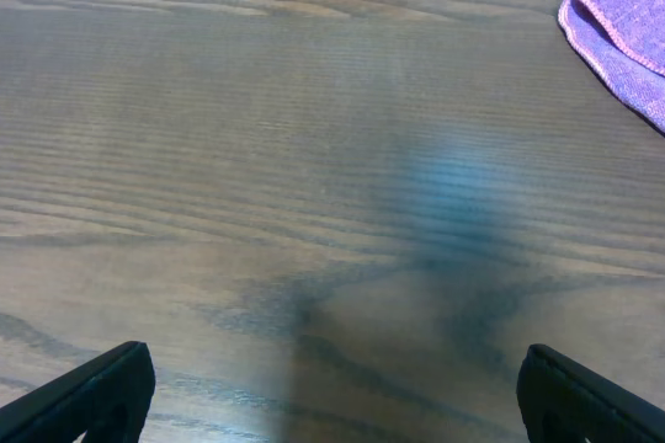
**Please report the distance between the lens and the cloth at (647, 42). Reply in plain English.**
Roughly 246 mm from the viewpoint.

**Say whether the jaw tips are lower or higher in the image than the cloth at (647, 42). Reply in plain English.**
In the image, the jaw tips appear lower than the cloth at (647, 42).

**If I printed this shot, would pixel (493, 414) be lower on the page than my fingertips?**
Yes.

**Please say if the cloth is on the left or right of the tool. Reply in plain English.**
Right.

